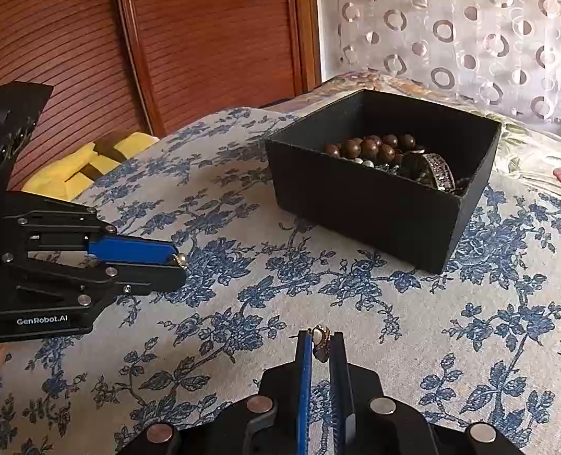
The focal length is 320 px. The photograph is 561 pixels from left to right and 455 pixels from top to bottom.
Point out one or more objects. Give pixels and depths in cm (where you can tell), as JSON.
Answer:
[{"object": "wooden sliding door", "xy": [60, 16]}, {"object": "open black box", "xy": [374, 213], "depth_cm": 17.6}, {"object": "metal bracelet", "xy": [436, 171]}, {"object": "small brownish-gold earring", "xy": [320, 342], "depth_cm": 11.5}]

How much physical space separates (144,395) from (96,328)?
0.222ft

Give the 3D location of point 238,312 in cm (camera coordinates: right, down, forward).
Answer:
(-2.4, 4.7, 17.5)

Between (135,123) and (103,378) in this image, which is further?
(135,123)

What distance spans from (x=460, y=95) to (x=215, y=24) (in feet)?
5.08

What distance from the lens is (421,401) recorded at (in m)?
0.12

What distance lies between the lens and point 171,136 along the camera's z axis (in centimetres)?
40.2

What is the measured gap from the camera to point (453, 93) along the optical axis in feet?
5.59

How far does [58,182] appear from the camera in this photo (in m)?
0.52

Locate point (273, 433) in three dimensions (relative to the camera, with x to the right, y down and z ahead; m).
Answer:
(-0.003, 0.052, 0.069)

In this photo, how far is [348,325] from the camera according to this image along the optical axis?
0.16 meters

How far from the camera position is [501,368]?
0.12 meters

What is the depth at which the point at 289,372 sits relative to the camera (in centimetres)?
9.1

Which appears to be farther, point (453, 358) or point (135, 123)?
point (135, 123)

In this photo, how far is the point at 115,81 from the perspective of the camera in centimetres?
76.8

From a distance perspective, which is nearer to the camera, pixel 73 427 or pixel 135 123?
pixel 73 427

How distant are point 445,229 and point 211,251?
0.15 metres

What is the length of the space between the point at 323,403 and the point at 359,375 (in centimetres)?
5.1
